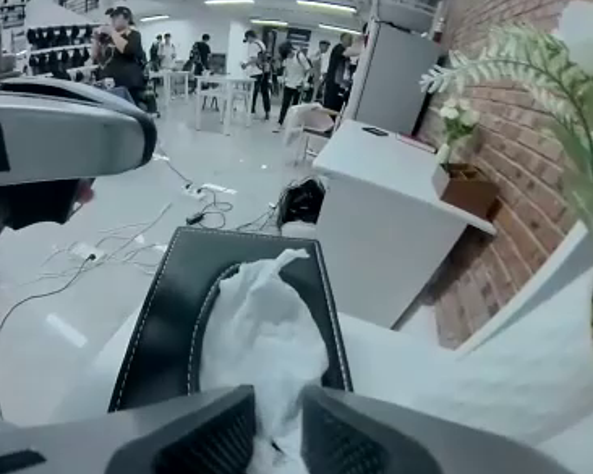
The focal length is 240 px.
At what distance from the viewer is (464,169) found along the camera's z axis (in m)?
0.776

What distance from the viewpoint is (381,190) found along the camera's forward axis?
2.319ft

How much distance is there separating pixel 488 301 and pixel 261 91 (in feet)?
12.967

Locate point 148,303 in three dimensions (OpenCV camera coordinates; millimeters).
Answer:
(-89, 39, 128)

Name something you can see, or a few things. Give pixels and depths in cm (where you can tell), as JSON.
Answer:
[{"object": "tissue", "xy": [266, 332]}, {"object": "box", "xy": [156, 321], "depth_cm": 12.2}]

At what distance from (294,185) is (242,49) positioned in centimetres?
354.1

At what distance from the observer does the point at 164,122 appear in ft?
10.992

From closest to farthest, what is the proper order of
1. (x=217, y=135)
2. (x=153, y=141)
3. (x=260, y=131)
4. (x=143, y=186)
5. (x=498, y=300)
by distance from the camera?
1. (x=153, y=141)
2. (x=498, y=300)
3. (x=143, y=186)
4. (x=217, y=135)
5. (x=260, y=131)

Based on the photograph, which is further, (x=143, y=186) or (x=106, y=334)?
(x=143, y=186)

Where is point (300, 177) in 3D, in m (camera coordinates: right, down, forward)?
(0.044, -0.604, 2.455)

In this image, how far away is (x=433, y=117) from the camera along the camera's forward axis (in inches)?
63.97

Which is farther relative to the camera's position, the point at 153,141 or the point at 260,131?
the point at 260,131

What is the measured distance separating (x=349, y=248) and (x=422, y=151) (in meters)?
0.867

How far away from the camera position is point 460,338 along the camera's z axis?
0.630m

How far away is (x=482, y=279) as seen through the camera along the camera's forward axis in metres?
0.647

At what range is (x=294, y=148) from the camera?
3.085m

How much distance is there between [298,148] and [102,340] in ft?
9.061

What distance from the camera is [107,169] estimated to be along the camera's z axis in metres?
0.079
